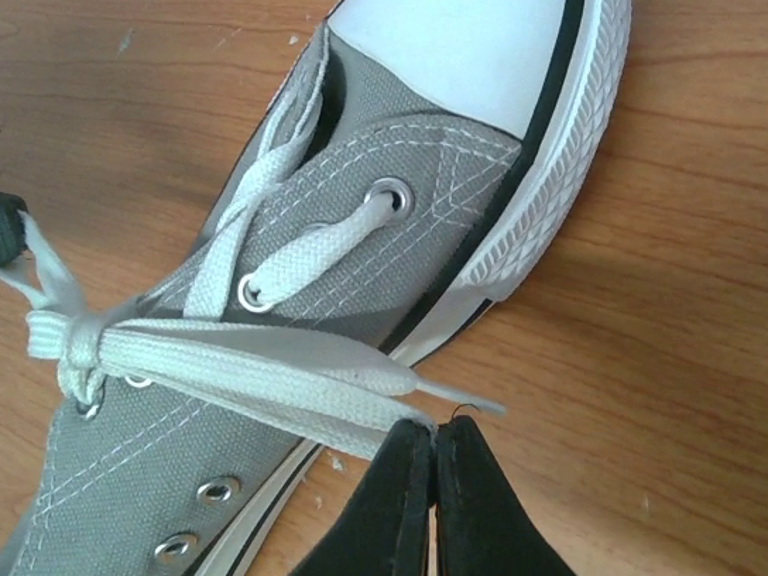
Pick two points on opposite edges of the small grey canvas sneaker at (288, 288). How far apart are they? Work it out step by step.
Physical size: about 15.8 cm
Edges: (42, 472), (627, 36)
Apparent size = sqrt((627 - 42)^2 + (472 - 36)^2) = 730 px
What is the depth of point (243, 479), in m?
0.119
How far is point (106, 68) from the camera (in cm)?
24.8
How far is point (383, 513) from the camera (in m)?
0.060
